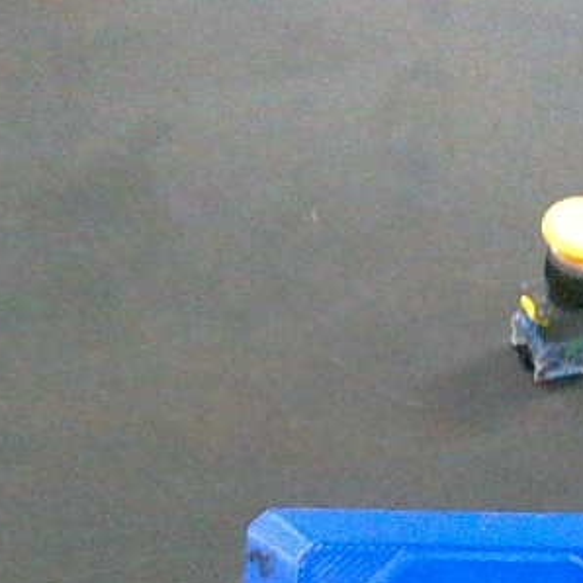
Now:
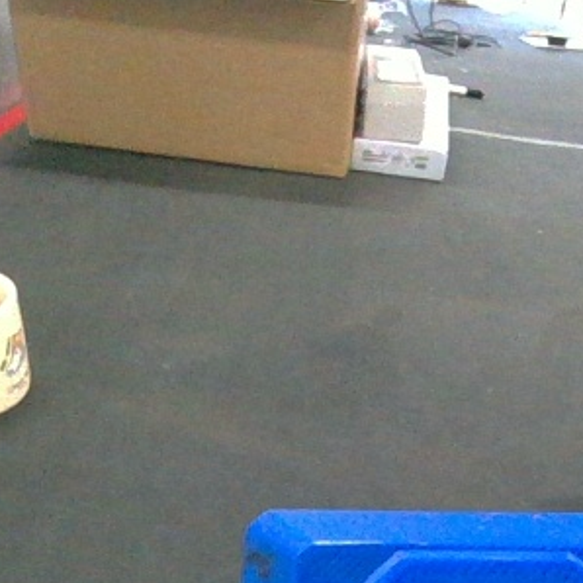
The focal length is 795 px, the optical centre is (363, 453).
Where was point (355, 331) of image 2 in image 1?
[99, 165]
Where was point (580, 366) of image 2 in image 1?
[436, 152]
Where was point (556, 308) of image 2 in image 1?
[388, 71]
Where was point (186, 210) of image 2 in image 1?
out of view
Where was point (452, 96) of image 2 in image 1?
out of view
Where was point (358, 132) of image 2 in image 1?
out of view
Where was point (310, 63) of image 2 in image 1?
out of view
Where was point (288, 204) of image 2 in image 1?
out of view
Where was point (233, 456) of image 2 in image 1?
out of view
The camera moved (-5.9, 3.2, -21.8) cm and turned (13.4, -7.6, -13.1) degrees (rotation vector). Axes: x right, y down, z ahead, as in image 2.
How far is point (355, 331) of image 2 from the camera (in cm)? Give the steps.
Same point in image 1: (99, 165)
Lens distortion: small
Corrected for the turn = (99, 165) rotated by (-13.4, 7.6, 13.1) degrees = (268, 331)
Disparity in x = 268 − 355 = -87 px
Pixels from centre = 268 − 363 = -95 px
Depth = (focal length × move right − pixels from centre × move ahead) / disparity = (795 × (-5.9) − (-95) × (-21.8)) / (-87) = (-4690.5 − 2071) / (-87) = -6761.5 / (-87) = 77.7 cm
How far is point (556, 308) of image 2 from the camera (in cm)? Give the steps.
Same point in image 1: (388, 71)
Lens distortion: small
Corrected for the turn = (388, 71) rotated by (-13.4, 7.6, 13.1) degrees = (549, 300)
Disparity in y = 300 − 308 = -8 px, too small to triangulate
Depth by eye ≈ 87.0 cm
